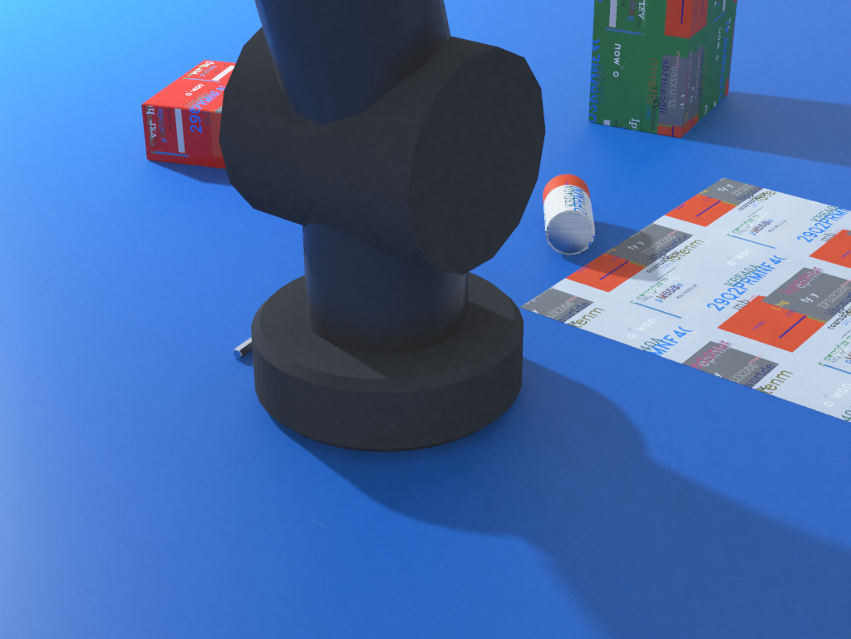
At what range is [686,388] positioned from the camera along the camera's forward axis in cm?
64.2

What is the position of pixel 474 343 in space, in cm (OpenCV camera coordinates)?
(2.1, 1.0, 60.8)

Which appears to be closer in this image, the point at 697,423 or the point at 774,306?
the point at 697,423

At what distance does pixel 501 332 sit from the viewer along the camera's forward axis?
2.021 ft

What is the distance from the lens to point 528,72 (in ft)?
1.88

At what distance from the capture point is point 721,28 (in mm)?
938

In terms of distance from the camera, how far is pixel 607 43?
91.0cm

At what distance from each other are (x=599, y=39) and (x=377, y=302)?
0.39 metres

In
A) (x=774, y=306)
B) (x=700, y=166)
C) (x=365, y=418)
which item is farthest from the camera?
(x=700, y=166)

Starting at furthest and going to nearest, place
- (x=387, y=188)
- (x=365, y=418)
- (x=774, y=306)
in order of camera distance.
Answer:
(x=774, y=306) > (x=365, y=418) > (x=387, y=188)

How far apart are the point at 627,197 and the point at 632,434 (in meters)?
0.25

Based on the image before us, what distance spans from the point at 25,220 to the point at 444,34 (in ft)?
1.15

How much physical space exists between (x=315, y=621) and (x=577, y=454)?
5.72 inches

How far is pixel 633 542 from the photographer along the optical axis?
543 millimetres

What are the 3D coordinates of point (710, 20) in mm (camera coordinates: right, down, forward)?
(181, -190, 913)

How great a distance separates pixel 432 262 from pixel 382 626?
14.2cm

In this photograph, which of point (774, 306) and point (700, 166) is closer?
point (774, 306)

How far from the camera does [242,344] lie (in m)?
0.67

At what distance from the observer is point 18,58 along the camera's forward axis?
106.6 cm

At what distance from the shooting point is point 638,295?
721 millimetres

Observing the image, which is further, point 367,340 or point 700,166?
point 700,166

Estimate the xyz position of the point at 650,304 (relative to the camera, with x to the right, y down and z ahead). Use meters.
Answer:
(0.111, -0.008, 0.713)
